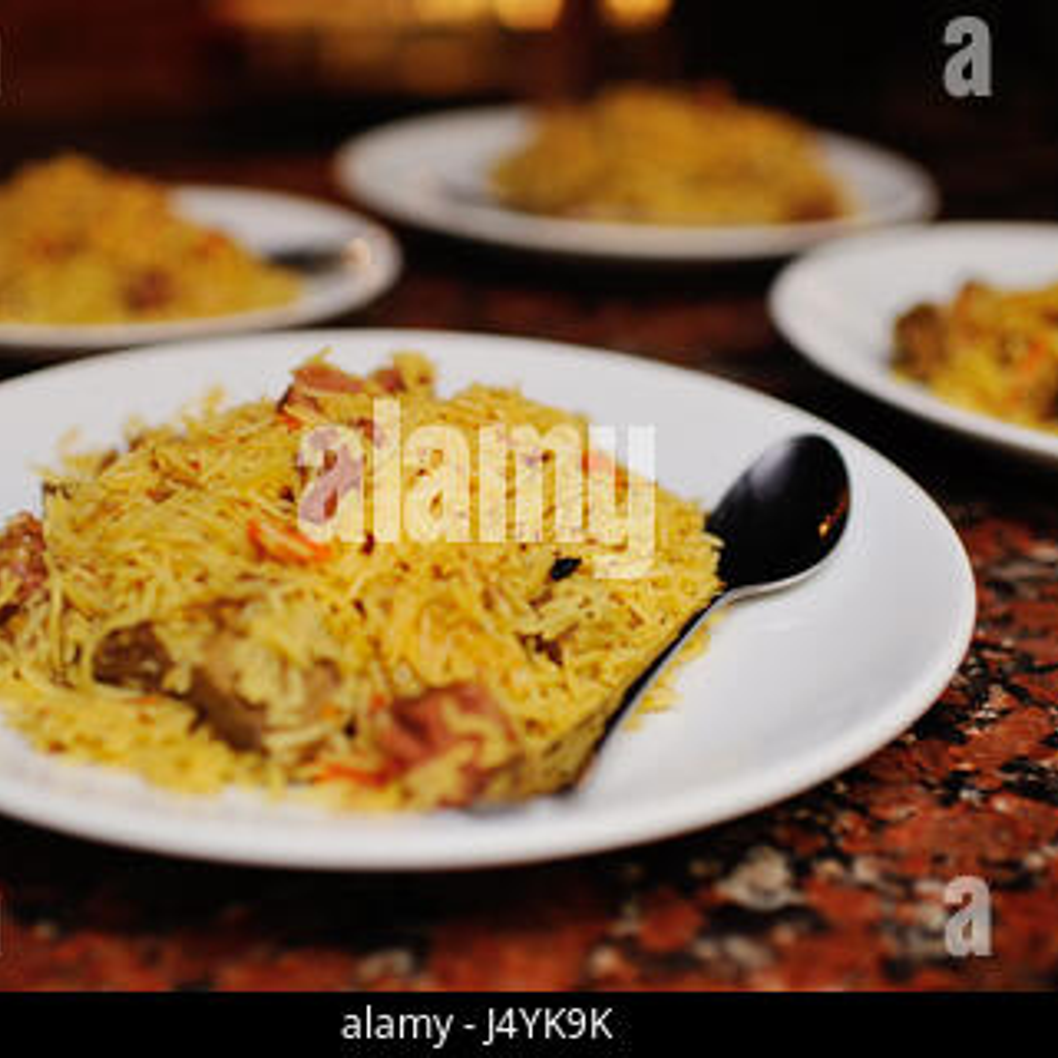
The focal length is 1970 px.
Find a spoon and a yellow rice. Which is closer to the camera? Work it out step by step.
Spoon: at (762, 540), depth ≈ 45.7 cm
Yellow rice: at (325, 606), depth ≈ 40.1 cm
Comparison: 40.1 < 45.7
Closer: yellow rice
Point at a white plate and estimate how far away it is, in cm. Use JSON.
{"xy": [646, 778], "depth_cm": 37.8}
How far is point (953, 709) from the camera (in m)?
0.43
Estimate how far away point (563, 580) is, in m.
0.43
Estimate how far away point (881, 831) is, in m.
0.39
